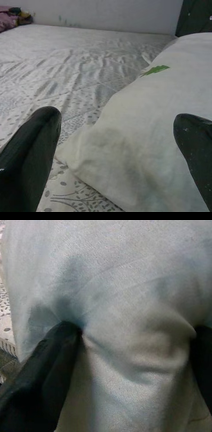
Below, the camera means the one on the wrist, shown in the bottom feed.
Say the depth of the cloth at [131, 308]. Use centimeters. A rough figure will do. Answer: Around 7 cm
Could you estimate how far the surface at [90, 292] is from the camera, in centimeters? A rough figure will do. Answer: Around 8 cm
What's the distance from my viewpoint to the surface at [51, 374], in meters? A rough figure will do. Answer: Around 0.06 m
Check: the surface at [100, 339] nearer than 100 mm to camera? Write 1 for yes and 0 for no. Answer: 1
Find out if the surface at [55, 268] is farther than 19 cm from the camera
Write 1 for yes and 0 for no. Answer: 0
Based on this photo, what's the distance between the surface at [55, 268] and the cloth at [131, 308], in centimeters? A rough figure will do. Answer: Around 4 cm
